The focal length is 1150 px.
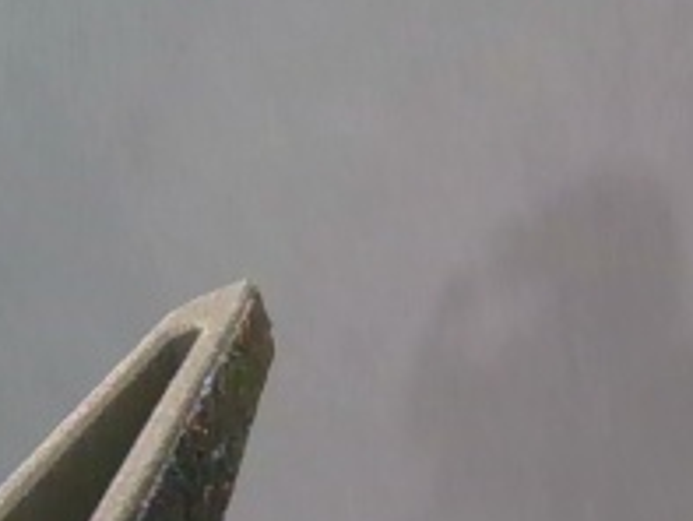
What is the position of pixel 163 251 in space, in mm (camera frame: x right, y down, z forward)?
(-57, -2, 400)

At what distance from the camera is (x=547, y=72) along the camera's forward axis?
391 mm

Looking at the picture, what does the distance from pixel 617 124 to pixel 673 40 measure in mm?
37

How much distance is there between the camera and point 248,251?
1.287 feet

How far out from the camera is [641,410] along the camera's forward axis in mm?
340

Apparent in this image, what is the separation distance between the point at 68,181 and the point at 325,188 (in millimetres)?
88

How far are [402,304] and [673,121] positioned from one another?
109 mm

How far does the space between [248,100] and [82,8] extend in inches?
2.92

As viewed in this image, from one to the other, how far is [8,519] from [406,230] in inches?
11.55

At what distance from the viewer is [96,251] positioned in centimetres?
40.5

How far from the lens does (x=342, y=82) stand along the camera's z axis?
0.407 m

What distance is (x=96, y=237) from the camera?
40.7 cm

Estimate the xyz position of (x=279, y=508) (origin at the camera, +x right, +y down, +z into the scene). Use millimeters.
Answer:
(-19, 76, 357)

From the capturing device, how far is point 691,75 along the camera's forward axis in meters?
0.377

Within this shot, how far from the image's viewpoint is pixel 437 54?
0.403 m

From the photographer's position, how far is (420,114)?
0.396 m

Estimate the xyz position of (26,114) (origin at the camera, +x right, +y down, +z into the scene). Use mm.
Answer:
(-106, -49, 432)

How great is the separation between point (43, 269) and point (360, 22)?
0.443 feet
